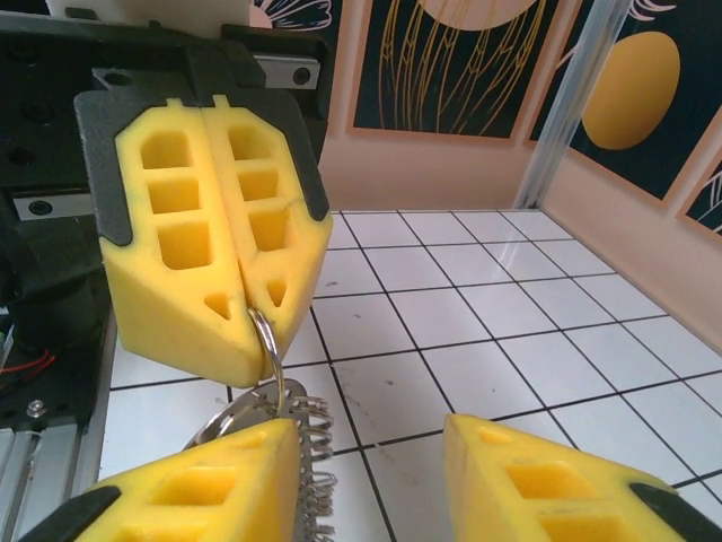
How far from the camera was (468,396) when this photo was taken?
1.448 ft

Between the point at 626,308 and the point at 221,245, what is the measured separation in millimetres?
665

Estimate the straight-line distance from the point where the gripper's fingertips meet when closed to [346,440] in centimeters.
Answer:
30.6

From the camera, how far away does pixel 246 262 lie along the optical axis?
9.5cm

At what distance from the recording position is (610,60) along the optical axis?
735 millimetres

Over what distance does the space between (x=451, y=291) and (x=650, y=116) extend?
434 mm

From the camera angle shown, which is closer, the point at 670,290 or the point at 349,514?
the point at 349,514

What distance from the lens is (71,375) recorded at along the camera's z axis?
377 mm

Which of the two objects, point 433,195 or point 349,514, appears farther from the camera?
point 433,195

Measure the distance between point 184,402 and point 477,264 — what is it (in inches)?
17.20

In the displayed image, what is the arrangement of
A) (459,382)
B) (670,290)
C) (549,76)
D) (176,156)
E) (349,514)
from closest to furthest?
(176,156), (349,514), (459,382), (670,290), (549,76)

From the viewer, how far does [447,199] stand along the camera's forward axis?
2.781 feet

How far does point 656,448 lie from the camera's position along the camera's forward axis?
1.399 ft

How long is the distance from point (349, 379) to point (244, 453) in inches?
14.46

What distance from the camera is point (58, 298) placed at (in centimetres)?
35.9

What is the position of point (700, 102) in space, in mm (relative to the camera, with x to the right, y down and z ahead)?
(472, -241, 614)

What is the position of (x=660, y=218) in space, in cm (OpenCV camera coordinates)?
(45.9, -8.7, 67.5)

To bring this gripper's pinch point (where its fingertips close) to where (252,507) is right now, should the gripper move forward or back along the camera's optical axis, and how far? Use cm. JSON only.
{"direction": "back", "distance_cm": 3.3}

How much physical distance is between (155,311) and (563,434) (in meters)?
0.433

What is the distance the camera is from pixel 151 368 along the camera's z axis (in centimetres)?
40.5

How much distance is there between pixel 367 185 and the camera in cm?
77.5

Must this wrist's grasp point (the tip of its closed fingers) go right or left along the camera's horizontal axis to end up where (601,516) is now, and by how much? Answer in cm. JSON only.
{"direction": "right", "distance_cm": 2.9}

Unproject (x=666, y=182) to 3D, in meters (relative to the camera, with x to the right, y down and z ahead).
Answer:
(0.461, -0.141, 0.665)

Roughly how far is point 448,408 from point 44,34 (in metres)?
0.405

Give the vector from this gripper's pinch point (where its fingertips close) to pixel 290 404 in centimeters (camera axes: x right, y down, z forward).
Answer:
(-1.8, -0.5, 1.0)

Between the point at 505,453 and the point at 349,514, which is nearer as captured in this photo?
the point at 505,453

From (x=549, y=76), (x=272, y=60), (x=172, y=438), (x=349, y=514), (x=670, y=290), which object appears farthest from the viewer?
(x=549, y=76)
